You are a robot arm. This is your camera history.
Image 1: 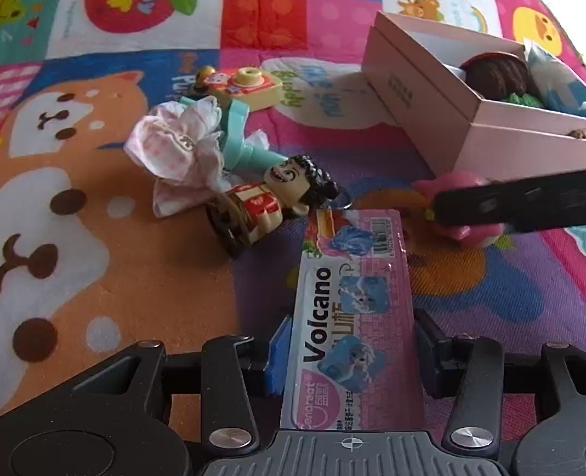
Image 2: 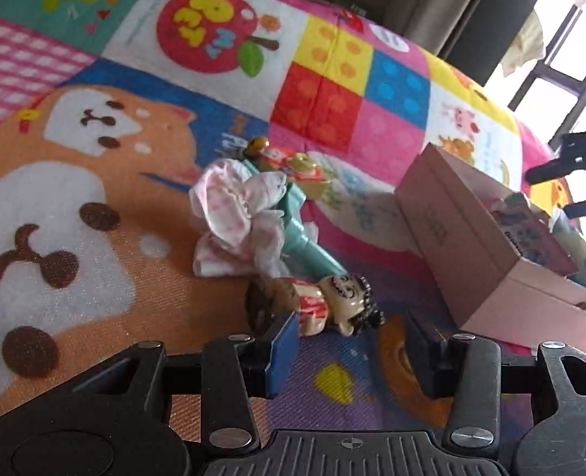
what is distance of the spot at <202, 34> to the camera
41.5 cm.
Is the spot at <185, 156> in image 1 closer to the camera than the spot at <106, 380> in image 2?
No.
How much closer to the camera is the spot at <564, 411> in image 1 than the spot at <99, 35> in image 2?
30.9 cm.
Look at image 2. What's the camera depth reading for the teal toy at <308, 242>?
21.8 cm.
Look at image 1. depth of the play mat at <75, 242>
19.0 cm.
